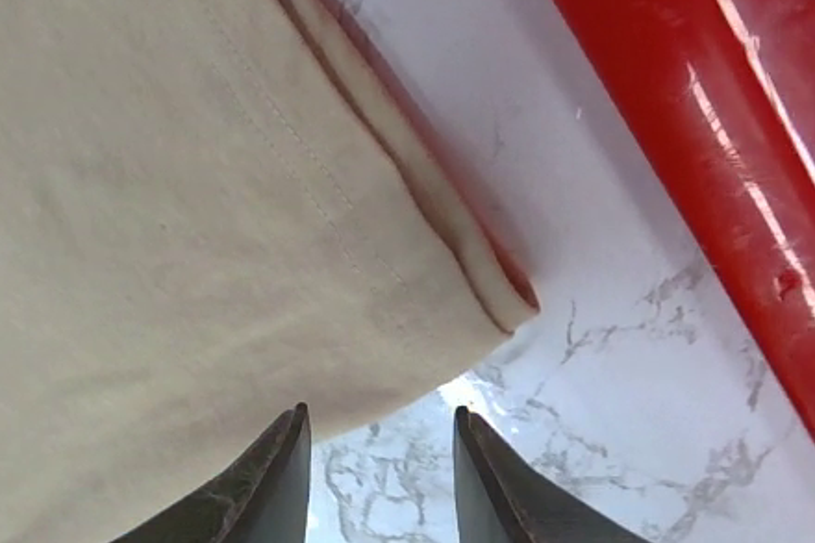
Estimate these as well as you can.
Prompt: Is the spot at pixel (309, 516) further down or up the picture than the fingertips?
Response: down

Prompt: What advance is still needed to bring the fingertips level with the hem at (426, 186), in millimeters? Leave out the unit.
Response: 54

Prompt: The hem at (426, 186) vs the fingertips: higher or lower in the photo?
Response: higher

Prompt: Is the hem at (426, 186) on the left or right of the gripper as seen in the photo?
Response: right

